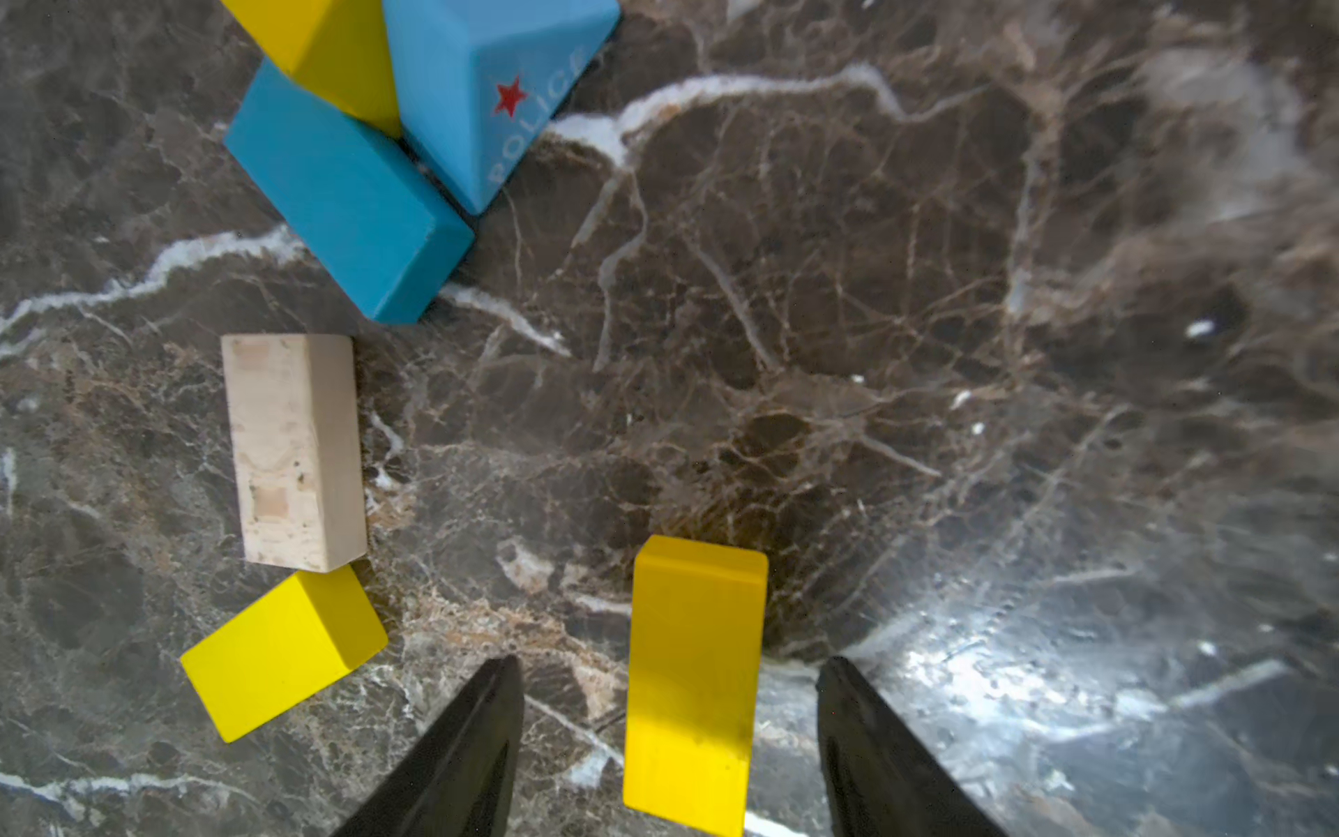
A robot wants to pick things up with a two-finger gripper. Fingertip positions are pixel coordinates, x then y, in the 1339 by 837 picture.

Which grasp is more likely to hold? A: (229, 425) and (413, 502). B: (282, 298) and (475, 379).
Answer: A

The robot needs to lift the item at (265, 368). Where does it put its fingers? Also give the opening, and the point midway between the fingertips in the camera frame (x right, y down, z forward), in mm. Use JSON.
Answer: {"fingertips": [[233, 595], [283, 732]], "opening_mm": 45, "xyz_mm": [-132, 75, 152]}

